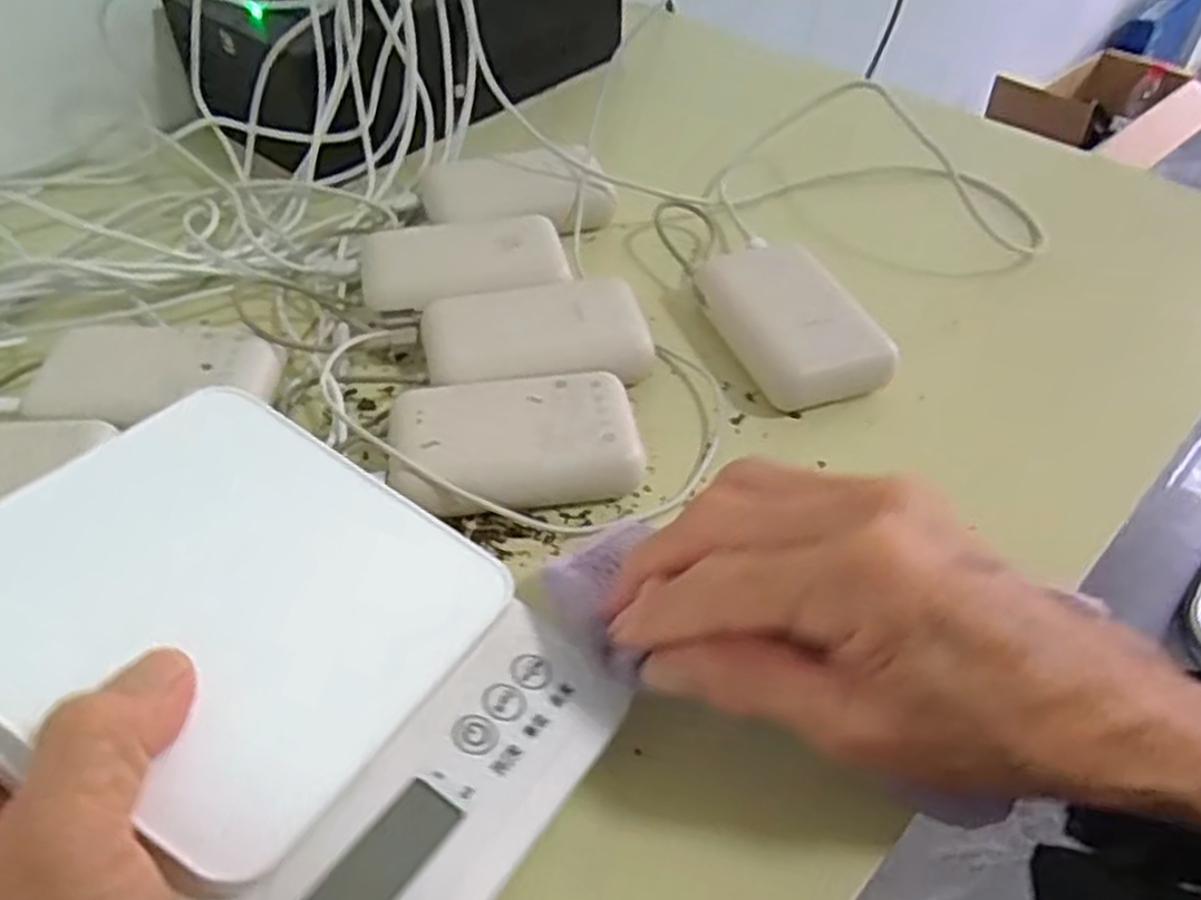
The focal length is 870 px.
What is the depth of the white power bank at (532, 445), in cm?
36.7
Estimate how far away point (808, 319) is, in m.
0.401
